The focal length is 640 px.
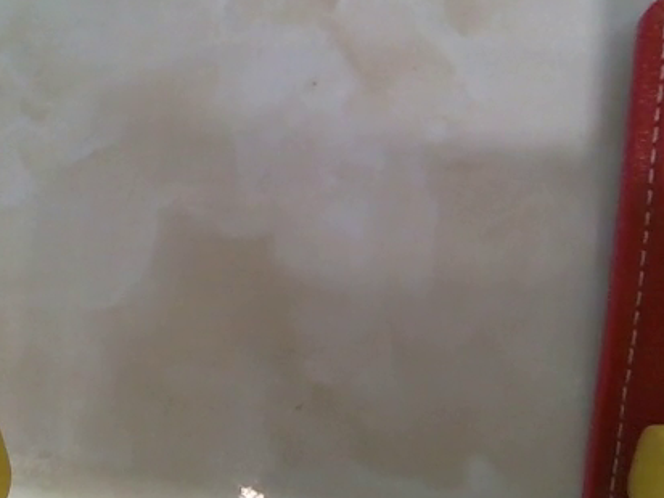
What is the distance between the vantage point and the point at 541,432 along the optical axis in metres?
0.10

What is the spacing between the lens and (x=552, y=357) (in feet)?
0.33

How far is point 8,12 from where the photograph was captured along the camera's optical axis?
0.356ft

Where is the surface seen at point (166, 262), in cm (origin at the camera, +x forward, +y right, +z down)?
(10.9, -2.9, 0.2)

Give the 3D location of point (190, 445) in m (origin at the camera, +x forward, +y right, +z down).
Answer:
(0.111, -0.025, 0.034)

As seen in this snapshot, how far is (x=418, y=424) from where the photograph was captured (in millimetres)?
105

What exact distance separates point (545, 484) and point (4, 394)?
0.10 m

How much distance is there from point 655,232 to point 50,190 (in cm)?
9.9

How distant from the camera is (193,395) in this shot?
4.33 inches

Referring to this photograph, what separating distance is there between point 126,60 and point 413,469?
0.08 metres

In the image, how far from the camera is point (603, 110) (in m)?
0.10

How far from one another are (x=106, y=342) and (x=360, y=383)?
1.78 inches

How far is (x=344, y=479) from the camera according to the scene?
10.8 cm

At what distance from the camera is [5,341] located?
4.49 inches

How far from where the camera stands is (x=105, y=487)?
11.4cm

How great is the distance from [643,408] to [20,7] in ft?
0.40

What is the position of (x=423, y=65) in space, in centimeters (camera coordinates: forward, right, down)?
(10.0, 1.5, -2.9)

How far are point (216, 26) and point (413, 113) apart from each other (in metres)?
0.04
